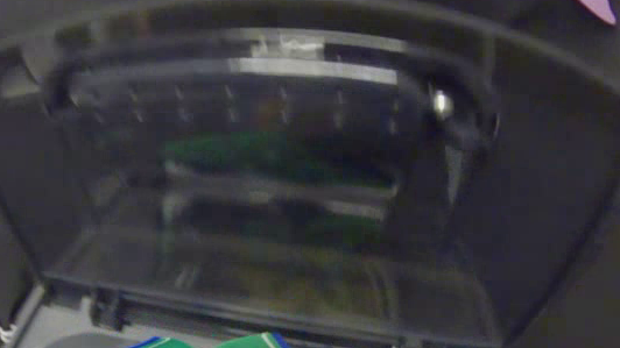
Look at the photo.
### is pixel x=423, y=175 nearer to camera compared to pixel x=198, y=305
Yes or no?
yes

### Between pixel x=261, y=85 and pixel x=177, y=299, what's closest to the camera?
pixel x=261, y=85

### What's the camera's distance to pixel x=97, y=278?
around 24.7 centimetres

